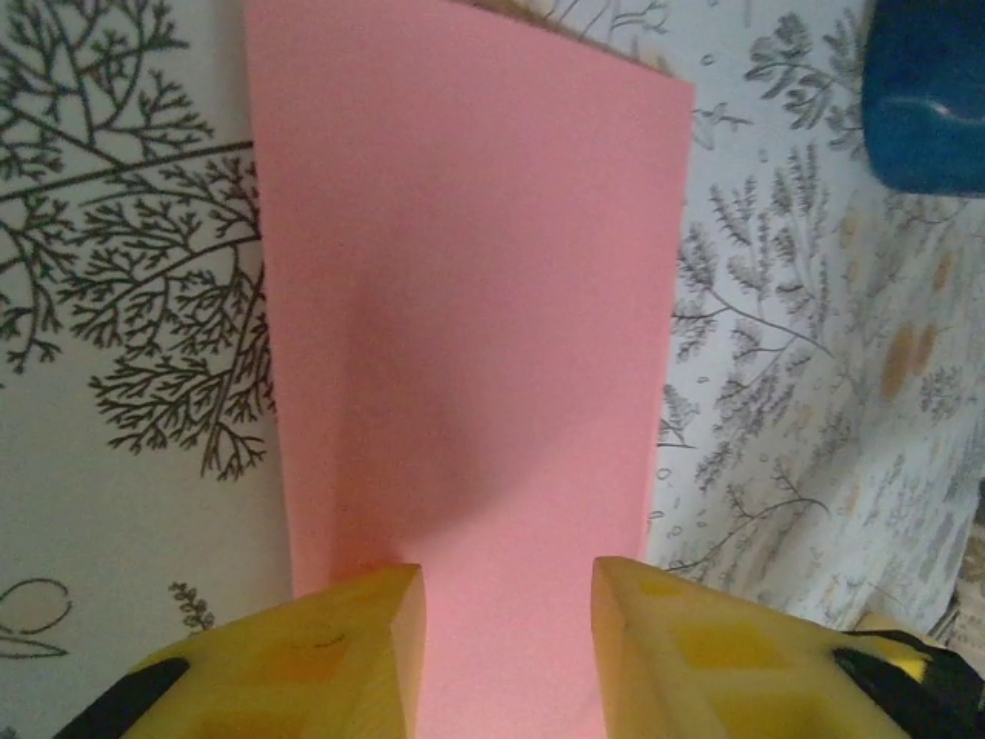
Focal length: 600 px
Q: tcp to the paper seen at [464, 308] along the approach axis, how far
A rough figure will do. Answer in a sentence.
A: The forward offset of the paper seen at [464, 308] from the gripper's fingertips along the gripper's axis is 1 inch.
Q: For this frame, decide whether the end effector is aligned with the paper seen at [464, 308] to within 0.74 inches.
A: no
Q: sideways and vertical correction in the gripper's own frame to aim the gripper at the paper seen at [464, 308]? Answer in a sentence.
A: It's 0.3 inches left and 1.4 inches up in the gripper's frame.
